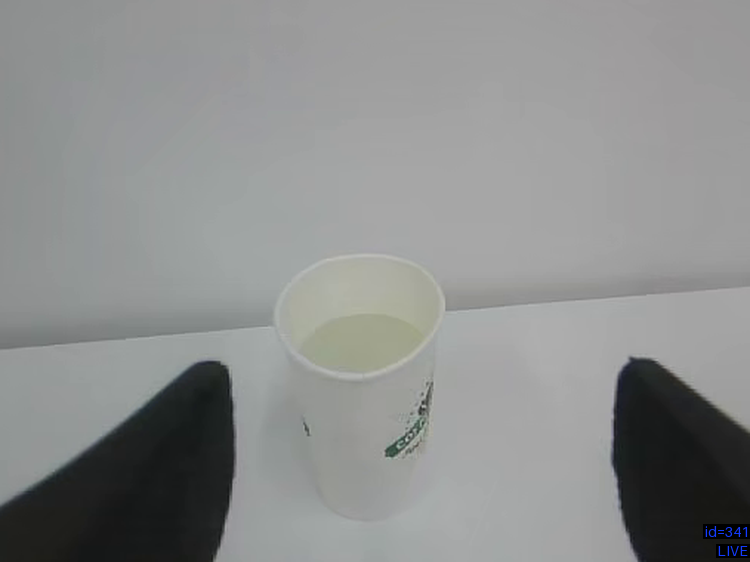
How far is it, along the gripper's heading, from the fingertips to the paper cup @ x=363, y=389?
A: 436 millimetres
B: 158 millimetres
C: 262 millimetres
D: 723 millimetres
B
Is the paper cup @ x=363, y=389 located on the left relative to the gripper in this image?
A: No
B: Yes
B
